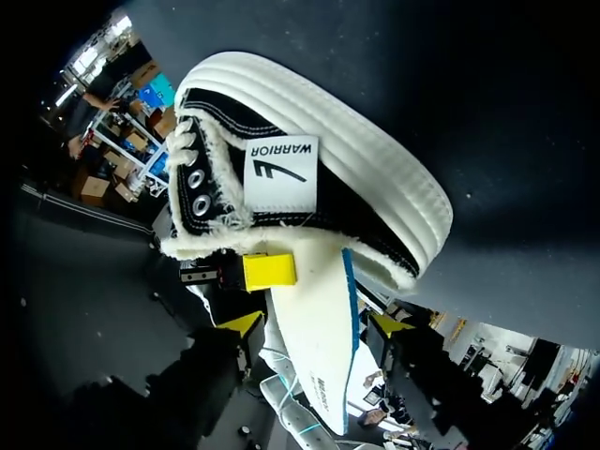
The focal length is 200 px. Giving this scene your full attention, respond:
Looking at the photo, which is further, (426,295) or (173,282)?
(173,282)

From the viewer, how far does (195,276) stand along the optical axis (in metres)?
0.163

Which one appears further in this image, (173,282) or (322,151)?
(173,282)

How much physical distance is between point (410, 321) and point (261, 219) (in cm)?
254.6

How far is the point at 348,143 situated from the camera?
7.9 centimetres

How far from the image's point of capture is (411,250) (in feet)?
0.281

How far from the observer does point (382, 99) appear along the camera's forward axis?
0.065 metres

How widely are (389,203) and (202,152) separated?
10.6 centimetres

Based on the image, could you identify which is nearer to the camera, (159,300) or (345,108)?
(345,108)

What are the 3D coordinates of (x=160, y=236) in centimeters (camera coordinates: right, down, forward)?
(-294.0, -4.9, 298.0)

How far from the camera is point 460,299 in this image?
6.04 inches

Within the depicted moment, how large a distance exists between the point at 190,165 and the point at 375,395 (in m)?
2.735

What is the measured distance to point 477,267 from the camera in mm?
100

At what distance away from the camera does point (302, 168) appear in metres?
0.081

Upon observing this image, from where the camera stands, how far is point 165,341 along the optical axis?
7.592ft

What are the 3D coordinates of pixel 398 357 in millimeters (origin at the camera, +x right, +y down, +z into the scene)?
(34, 46, 62)

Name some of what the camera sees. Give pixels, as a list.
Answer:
- insole (319,347)

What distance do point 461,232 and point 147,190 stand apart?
3.658 metres
